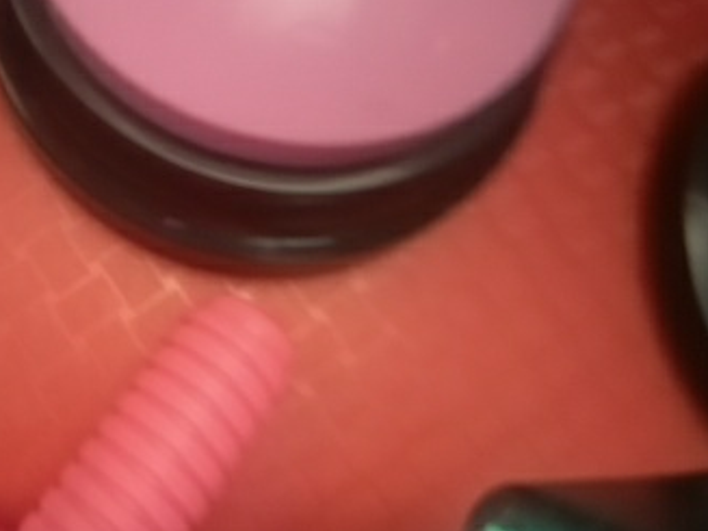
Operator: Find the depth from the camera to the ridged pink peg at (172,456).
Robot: Its depth is about 0.083 m.
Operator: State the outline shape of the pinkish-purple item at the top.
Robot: Round, like a disc
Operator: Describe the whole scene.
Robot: A blurry close-up shows a pinkish-purple disc with a thick black rim at the top, and a ridged pink object at the lower left, on a reddish surface. A dark object with a curved edge is partly in view on the right, and another dark object with a hint of green is cut off at the bottom right.
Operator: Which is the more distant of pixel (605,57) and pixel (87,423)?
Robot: The farther one is pixel (605,57).
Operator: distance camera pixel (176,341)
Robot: The camera is 0.092 m from pixel (176,341).
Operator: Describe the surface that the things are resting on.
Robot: They are on a reddish-orange surface with a faint woven-looking pattern.
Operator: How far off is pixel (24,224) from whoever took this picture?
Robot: Depth: 0.103 m.
